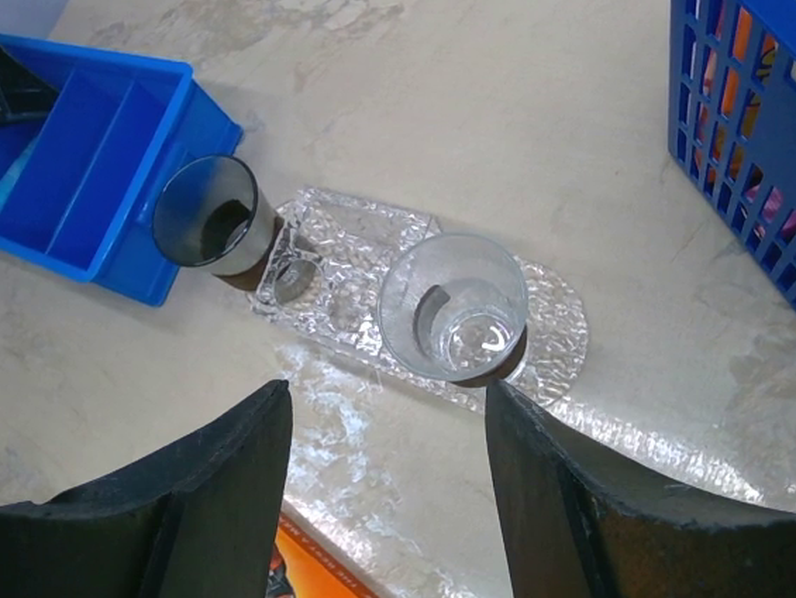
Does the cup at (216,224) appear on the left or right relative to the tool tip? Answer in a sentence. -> Horizontally, the cup at (216,224) is offset from the gripper to the left.
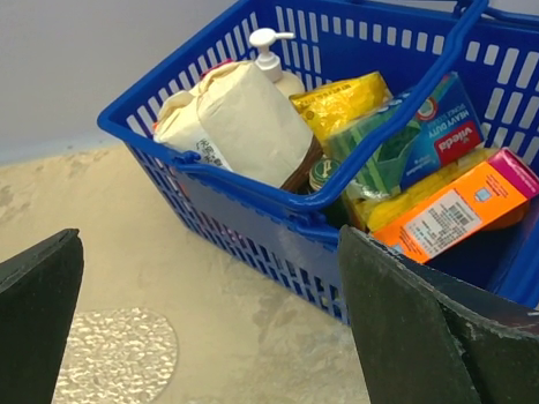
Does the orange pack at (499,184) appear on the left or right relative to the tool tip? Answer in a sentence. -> Horizontally, the orange pack is offset from the gripper to the right.
